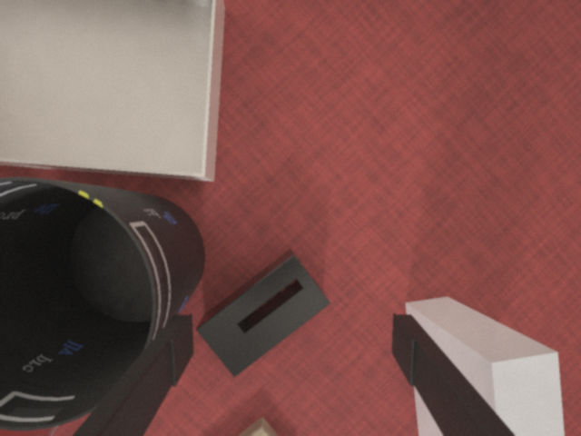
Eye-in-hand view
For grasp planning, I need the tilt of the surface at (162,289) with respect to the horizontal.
~90 degrees
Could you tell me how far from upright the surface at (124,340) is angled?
~1 degree
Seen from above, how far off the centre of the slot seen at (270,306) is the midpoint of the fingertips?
~0.011 metres
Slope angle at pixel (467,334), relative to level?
~90 degrees
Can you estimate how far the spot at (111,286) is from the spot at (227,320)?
~0.072 metres
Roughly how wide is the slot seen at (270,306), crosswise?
~0.007 metres
